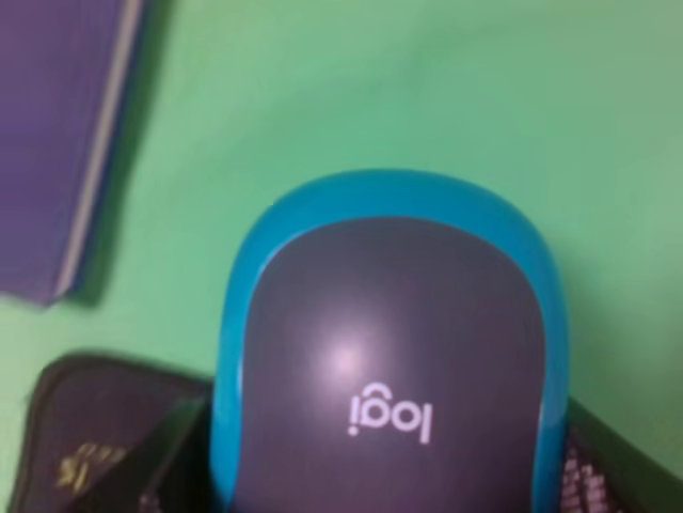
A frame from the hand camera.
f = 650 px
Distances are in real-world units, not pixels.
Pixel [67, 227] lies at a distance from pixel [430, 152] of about 10.8 cm.
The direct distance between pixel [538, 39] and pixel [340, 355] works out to 13.7 cm.
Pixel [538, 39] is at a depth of 19.1 cm.
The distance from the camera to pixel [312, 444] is 9.3 cm.
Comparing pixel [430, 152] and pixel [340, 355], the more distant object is pixel [430, 152].
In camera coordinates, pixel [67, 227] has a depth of 18.7 cm.
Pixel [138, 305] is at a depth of 19.9 cm.
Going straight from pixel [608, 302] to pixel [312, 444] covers 14.1 cm.
